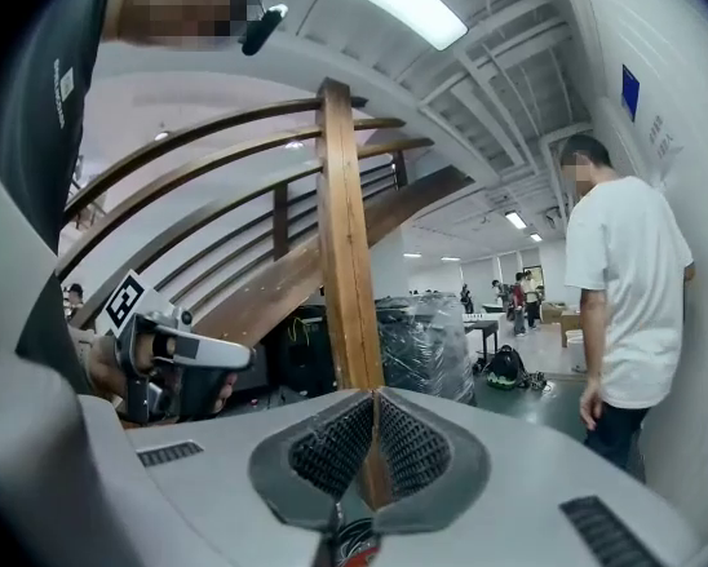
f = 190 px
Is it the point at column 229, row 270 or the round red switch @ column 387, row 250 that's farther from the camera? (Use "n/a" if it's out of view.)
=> n/a
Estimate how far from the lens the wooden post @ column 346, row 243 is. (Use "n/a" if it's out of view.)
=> around 0.76 metres
